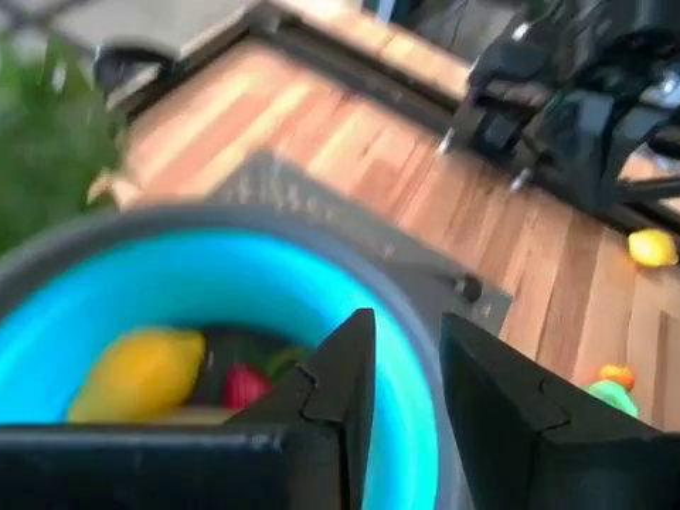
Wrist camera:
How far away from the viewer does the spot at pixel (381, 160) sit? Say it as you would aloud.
five hundred sixty-three millimetres
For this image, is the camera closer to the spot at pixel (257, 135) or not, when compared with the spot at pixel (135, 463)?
nope
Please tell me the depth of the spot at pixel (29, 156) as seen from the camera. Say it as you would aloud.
two hundred twenty-six millimetres
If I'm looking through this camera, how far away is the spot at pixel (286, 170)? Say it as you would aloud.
three hundred forty-two millimetres
